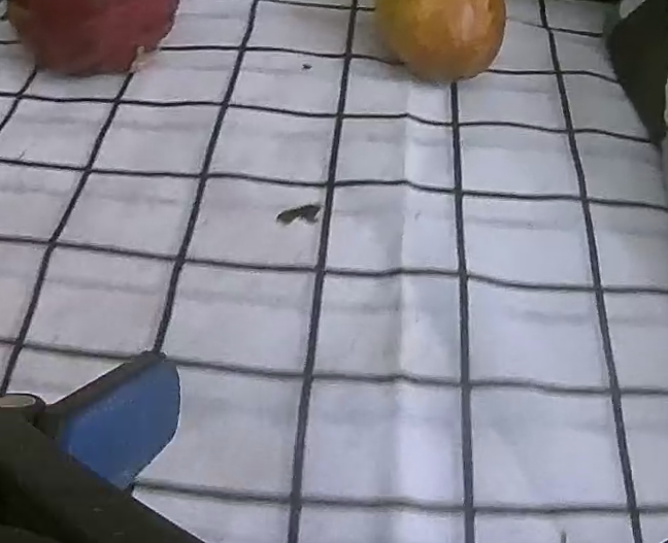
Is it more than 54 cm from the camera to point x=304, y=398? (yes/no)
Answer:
No.
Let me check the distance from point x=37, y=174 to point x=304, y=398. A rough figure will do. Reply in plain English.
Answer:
They're about 14 cm apart.
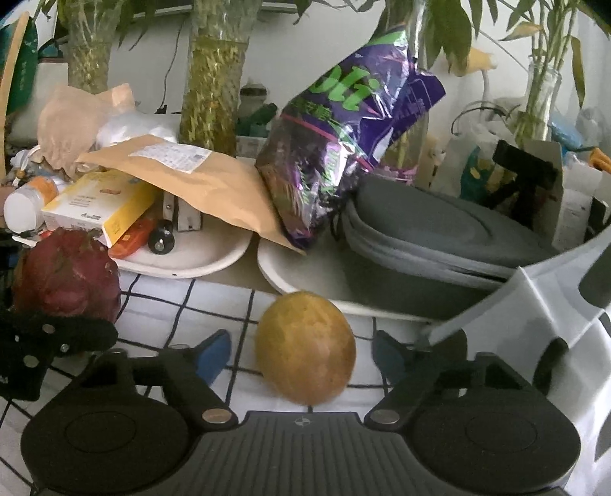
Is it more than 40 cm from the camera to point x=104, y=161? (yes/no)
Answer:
No.
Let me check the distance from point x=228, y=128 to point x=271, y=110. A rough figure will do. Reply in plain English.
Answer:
They're about 32 cm apart.
